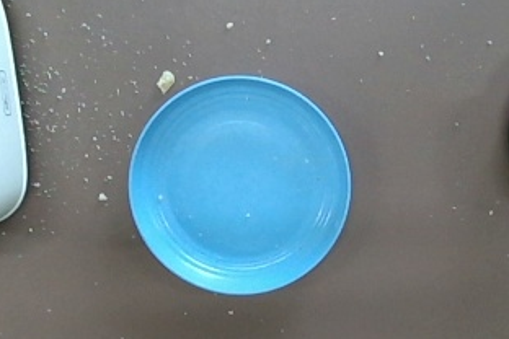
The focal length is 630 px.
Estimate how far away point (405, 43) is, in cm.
56.4
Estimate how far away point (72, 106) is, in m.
0.57
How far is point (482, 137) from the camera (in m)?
0.58
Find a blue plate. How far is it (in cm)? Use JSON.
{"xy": [240, 173], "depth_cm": 58.0}
